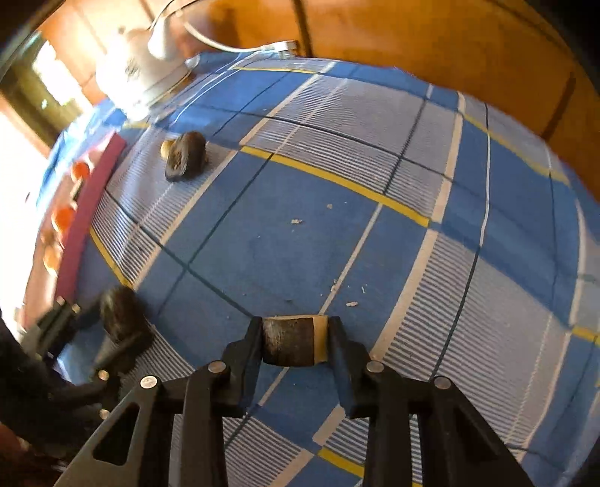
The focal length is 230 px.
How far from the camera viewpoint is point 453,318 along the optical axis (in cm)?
11.0

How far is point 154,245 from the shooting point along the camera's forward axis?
0.163 metres

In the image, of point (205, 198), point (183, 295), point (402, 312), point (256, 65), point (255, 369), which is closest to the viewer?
point (255, 369)

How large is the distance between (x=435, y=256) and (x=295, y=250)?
0.089 metres

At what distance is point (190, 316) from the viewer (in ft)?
0.452

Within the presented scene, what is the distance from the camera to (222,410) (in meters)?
0.061

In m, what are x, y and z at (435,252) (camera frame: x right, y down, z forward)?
(0.087, -0.006, 0.124)

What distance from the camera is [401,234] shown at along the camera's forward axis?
0.133m

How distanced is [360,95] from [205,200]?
185 millimetres

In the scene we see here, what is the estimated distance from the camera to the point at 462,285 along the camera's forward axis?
11.5 cm

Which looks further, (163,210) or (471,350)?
(163,210)

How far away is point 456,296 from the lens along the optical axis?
0.113 meters

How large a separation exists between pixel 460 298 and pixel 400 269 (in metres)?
0.044

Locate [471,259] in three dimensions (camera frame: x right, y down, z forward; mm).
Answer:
(114, -2, 118)

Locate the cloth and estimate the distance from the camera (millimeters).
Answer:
[300, 239], 144 millimeters

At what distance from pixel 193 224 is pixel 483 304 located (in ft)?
0.695

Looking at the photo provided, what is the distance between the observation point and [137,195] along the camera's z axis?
186 millimetres
